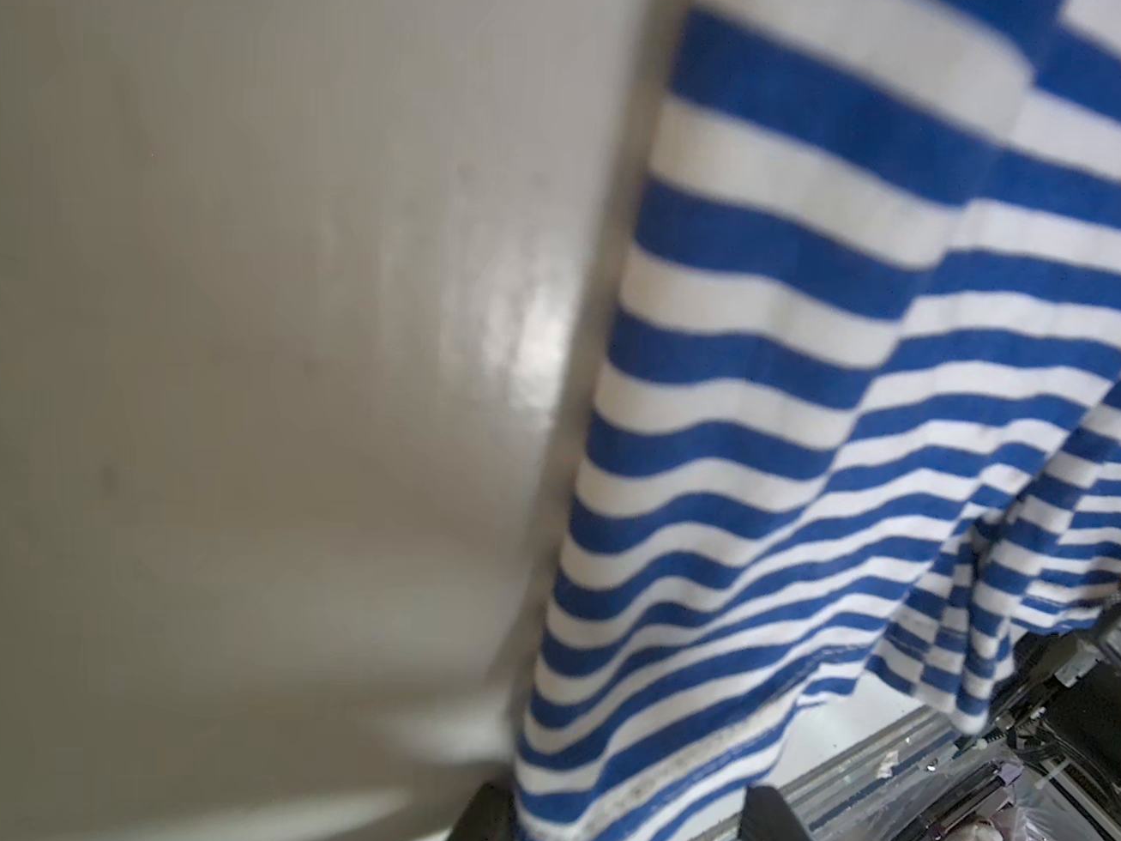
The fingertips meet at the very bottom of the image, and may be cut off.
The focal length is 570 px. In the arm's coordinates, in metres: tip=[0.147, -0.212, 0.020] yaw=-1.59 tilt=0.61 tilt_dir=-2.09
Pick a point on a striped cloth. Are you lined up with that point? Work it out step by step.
Striped cloth: at (1018, 220)
Where the gripper would land if lowered straight down: (625, 823)
Offset right in the picture ≈ 0.051 m
Offset up in the picture ≈ 0.080 m
Picture right, in the arm's axes = (cos(yaw), sin(yaw)) = (cos(-1.59), sin(-1.59)) = (-0.019, -1.000)
Picture up, in the arm's axes = (-sin(yaw), cos(yaw)) = (1.000, -0.019)
Move = offset right × picture right + offset up × picture up = 0.051 × (-0.019, -1.000) + 0.080 × (1.000, -0.019) = (0.079, -0.053) m
New position = tip + move = (0.147, -0.212) + (0.079, -0.053) = (0.226, -0.265) m
Length of the move = √(0.079² + (-0.053)²) = 0.095 m
Lined up (within 0.02 m)? 0.095 ≥ 0.02, so no
